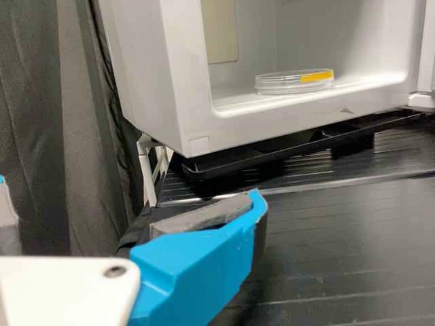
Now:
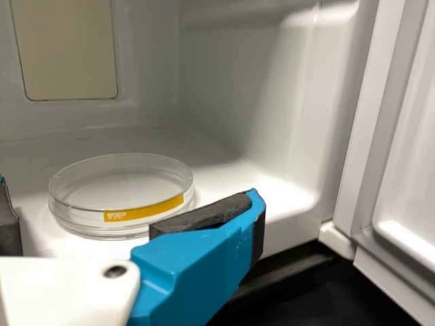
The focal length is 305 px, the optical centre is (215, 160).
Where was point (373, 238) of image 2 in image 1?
out of view
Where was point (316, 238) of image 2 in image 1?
[406, 104]
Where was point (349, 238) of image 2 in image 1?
[430, 93]
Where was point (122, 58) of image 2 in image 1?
[240, 31]
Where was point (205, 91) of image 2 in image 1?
[303, 41]
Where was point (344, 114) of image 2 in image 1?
[416, 16]
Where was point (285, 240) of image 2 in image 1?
[389, 101]
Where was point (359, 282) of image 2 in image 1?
out of view
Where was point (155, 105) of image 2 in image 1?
[261, 63]
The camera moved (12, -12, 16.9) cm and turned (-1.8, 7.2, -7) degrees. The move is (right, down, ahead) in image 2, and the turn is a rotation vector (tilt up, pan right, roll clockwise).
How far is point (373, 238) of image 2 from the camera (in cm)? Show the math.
Match in image 1: out of view, so can't triangulate
Depth by eye ≈ 19.7 cm
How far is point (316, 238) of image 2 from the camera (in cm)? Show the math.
Match in image 1: (406, 104)
Lens distortion: small
Without the rotation = (406, 104) rotated by (1.8, -7.2, 7) degrees = (363, 118)
Disparity in y = 118 - 238 = -120 px
Pixels from centre = 118 - 160 = -42 px
Depth = (focal length * move down - pixels from centre * move ahead) / disparity = (305 * (-12) - (-42) * 16.9) / (-120) = (-3660 - (-709.8)) / (-120) = -2950.2 / (-120) = 24.6 cm
